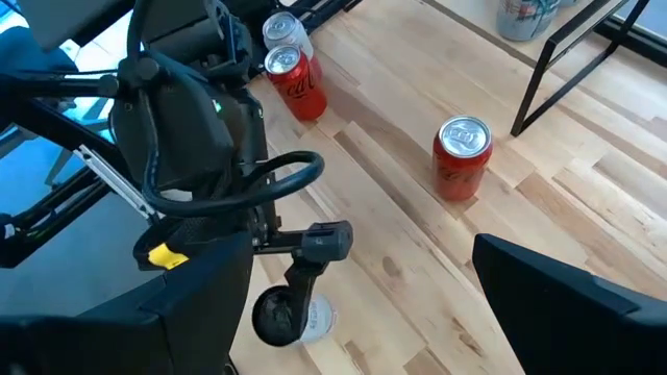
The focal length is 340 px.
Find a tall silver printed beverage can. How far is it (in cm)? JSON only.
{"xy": [526, 16], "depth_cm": 33.6}
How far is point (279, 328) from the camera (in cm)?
30.3
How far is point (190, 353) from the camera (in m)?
0.068
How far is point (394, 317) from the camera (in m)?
0.431
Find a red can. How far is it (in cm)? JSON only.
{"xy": [462, 142], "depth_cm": 36.7}
